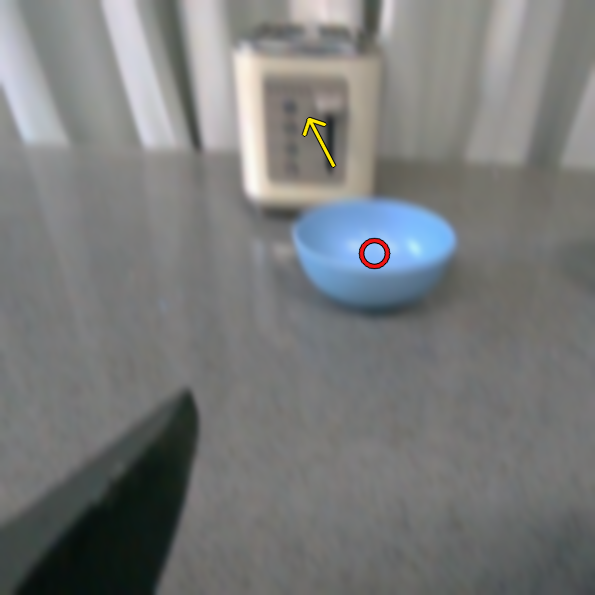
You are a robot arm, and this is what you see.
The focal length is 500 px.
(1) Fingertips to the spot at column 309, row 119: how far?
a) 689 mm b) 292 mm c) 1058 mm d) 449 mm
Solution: d)
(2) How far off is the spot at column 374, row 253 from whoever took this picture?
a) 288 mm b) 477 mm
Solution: b)
